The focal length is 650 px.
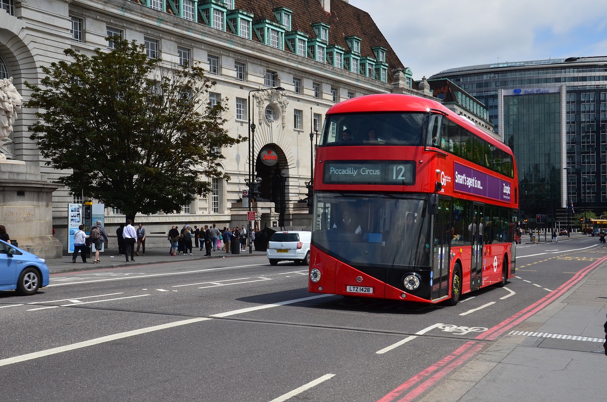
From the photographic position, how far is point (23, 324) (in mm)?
10477

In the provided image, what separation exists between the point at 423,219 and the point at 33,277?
355 inches

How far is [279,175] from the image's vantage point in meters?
58.1

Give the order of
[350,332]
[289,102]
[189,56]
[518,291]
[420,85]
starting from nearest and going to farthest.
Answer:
[350,332]
[518,291]
[189,56]
[289,102]
[420,85]

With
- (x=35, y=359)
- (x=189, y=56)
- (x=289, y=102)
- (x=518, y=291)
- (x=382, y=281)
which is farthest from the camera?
(x=289, y=102)

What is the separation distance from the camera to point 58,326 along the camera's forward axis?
10.4m

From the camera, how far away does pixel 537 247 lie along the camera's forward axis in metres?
56.1

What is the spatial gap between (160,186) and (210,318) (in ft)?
73.1

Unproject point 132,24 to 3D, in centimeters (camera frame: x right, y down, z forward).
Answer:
(-1134, -1167, 4328)

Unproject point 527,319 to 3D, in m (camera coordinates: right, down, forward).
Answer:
(4.14, 2.19, 12.12)

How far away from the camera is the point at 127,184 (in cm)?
3350

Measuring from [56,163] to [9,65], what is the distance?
7897 millimetres

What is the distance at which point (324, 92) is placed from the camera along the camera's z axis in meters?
61.8

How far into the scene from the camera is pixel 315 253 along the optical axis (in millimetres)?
12969

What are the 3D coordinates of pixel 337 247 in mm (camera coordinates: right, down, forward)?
(658, 902, 12695)

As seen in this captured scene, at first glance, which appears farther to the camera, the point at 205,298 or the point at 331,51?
the point at 331,51

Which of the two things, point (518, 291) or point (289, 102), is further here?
point (289, 102)

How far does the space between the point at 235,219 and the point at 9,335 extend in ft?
137

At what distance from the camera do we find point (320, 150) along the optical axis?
13.1m

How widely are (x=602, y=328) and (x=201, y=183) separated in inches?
1049

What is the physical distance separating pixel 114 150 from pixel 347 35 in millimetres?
43514

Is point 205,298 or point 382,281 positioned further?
point 205,298

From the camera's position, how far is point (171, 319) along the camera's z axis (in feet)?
37.0
